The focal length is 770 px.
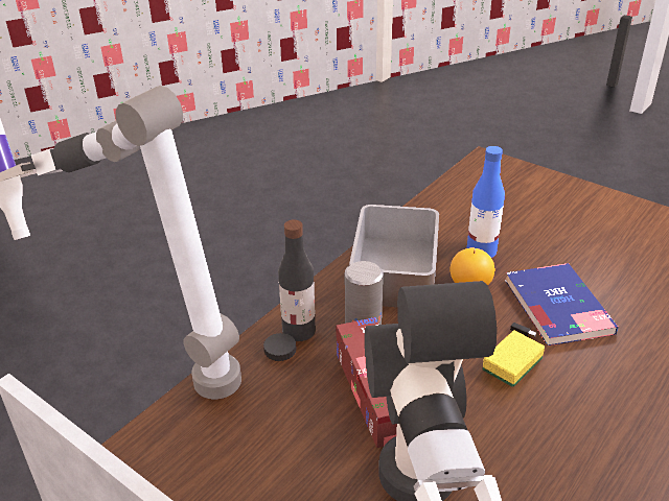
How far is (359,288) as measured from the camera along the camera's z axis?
1.307m

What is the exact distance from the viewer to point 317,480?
3.692 feet

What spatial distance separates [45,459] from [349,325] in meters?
0.521

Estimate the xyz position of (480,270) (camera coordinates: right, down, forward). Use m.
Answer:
(0.267, 0.037, 1.421)

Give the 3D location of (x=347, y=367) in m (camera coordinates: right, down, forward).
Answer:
(0.021, 0.194, 1.269)

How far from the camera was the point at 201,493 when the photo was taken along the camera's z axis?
1.108 metres

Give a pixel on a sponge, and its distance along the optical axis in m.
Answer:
[513,358], 1.283 m

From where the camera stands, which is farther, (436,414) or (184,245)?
(184,245)

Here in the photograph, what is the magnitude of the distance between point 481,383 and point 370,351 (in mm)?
447

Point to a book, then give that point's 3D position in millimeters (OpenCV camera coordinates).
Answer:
(560,305), at (408, 99, 1405)

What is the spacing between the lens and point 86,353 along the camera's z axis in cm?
246.9

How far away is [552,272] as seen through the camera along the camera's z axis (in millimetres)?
1481

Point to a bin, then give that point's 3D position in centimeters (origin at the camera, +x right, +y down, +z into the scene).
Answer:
(398, 245), at (13.2, -1.0, 158.4)

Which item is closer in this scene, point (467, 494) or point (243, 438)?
point (467, 494)

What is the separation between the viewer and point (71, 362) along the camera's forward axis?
2435 millimetres

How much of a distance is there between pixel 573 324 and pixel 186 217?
708mm

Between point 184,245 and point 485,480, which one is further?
point 184,245

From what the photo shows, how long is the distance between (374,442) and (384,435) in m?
0.027

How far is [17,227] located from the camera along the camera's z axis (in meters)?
1.401

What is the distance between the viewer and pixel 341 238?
9.726ft
